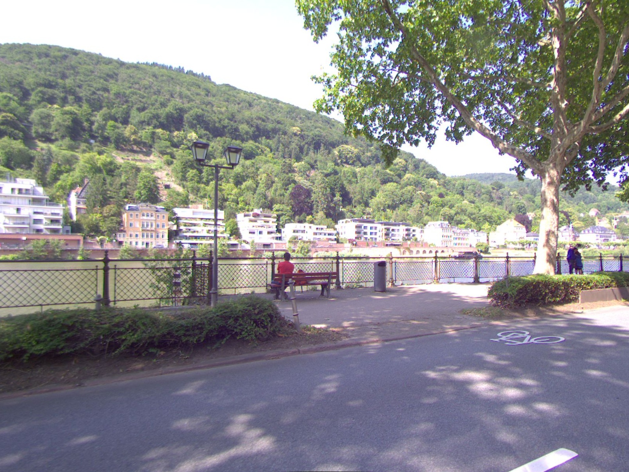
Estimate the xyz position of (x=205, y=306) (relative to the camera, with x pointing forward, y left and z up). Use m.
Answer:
(9.24, 2.56, -1.59)

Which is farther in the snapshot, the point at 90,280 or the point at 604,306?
the point at 604,306

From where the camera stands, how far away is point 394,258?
49.9 feet

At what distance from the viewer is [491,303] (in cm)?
928

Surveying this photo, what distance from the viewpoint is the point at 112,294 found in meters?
8.70

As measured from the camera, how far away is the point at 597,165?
1158 inches

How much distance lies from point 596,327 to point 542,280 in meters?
2.76

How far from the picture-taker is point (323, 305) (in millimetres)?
9404

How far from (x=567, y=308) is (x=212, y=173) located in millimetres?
9302

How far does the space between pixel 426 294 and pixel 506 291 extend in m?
2.79

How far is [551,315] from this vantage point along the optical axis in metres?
8.49

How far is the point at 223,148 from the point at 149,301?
419 cm

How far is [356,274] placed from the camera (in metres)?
15.2

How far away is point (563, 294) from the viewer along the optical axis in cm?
1045

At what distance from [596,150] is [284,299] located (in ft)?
88.0

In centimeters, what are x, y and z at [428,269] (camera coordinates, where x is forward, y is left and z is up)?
(1608, -480, -136)

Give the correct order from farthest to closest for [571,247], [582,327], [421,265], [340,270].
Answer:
[571,247]
[421,265]
[340,270]
[582,327]

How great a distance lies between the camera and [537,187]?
13.7 m

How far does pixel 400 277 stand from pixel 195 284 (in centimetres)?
862

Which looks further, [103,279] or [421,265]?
[421,265]

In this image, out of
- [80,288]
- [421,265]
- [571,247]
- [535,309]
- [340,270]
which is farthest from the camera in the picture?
[571,247]

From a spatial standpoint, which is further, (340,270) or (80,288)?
(340,270)

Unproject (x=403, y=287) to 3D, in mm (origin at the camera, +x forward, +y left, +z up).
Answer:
(13337, -3101, -1714)
